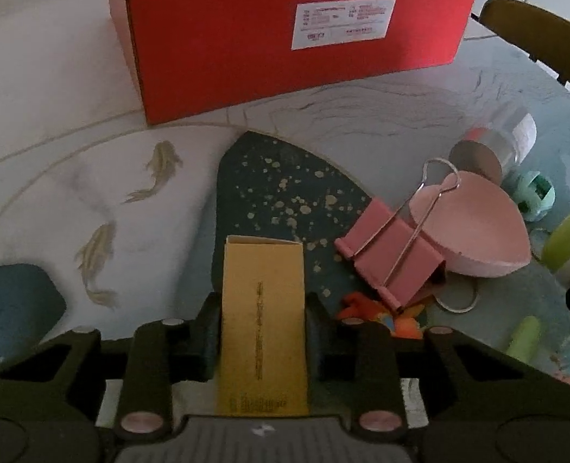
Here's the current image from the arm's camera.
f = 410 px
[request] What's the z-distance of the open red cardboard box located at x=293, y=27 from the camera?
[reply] 22.5 centimetres
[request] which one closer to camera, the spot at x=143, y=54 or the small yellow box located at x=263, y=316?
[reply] The small yellow box located at x=263, y=316
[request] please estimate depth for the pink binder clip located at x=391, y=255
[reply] 17.4 centimetres
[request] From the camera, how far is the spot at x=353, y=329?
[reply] 10.1 centimetres
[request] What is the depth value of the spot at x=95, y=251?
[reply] 18.8 centimetres
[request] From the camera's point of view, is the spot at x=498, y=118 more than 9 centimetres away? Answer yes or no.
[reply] Yes
